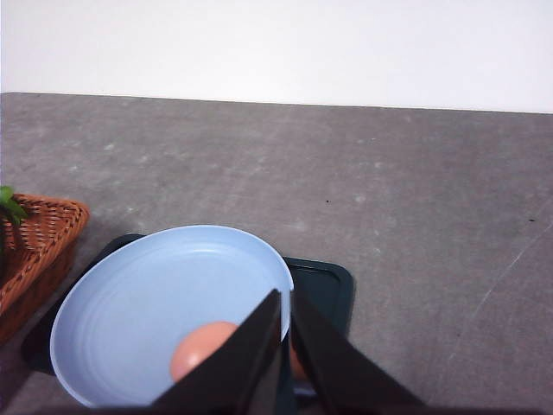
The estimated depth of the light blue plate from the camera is 33.8 centimeters.
